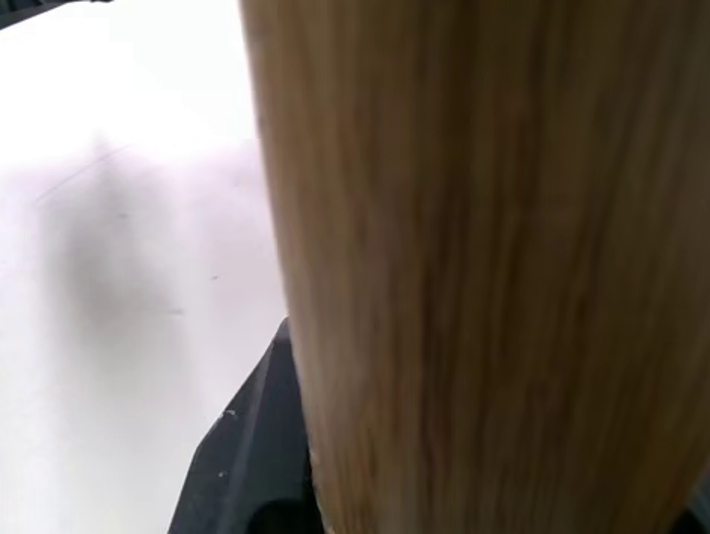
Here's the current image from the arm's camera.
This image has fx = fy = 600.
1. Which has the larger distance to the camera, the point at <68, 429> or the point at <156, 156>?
the point at <156, 156>
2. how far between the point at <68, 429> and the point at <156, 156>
150 millimeters
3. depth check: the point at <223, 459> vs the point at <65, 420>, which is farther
the point at <65, 420>
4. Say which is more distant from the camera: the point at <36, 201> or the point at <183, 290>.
the point at <36, 201>
